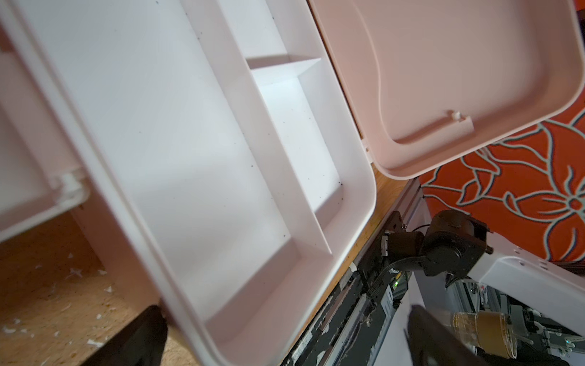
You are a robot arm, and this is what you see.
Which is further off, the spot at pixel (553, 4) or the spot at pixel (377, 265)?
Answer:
spot at pixel (377, 265)
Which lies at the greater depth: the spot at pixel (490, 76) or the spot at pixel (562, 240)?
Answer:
spot at pixel (562, 240)
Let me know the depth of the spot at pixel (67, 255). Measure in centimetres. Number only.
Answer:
15.0
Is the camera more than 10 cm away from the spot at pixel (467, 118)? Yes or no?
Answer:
Yes.
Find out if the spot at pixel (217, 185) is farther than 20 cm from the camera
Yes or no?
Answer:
No.
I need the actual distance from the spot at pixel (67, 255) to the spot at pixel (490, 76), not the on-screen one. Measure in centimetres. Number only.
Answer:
31.7
